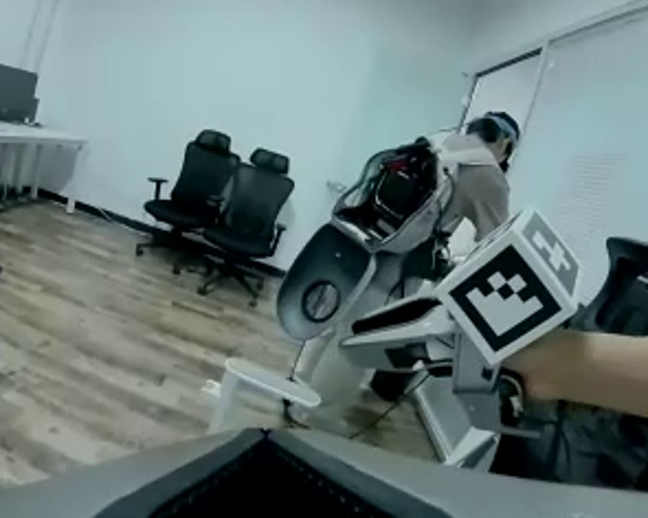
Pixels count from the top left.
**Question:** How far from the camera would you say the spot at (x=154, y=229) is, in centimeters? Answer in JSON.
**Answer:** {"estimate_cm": 305.9}

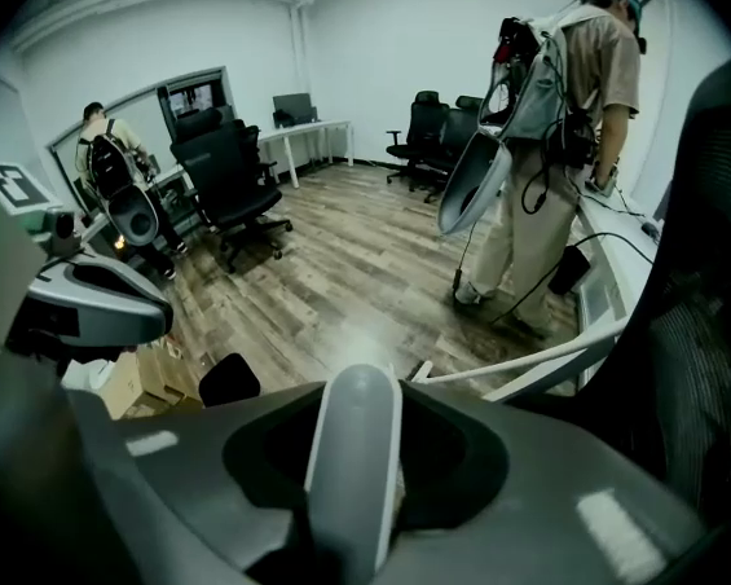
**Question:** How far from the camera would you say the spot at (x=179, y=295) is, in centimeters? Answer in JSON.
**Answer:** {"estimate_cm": 124.5}

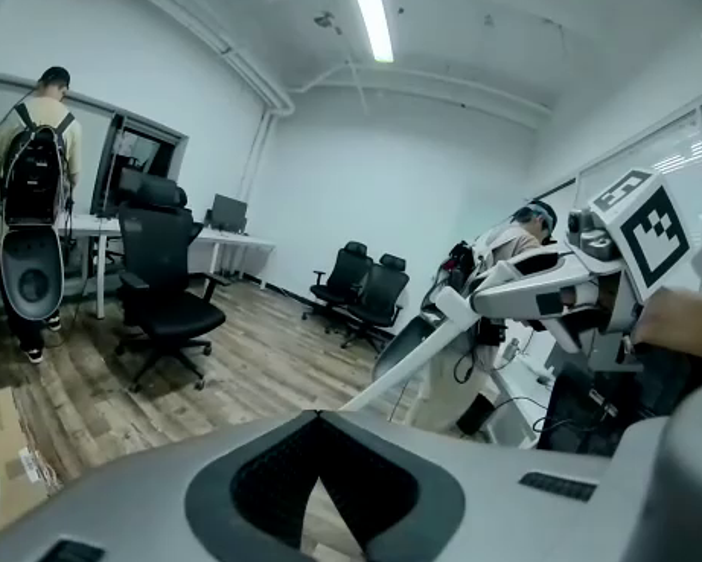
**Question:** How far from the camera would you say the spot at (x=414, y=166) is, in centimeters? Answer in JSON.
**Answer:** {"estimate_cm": 309.4}

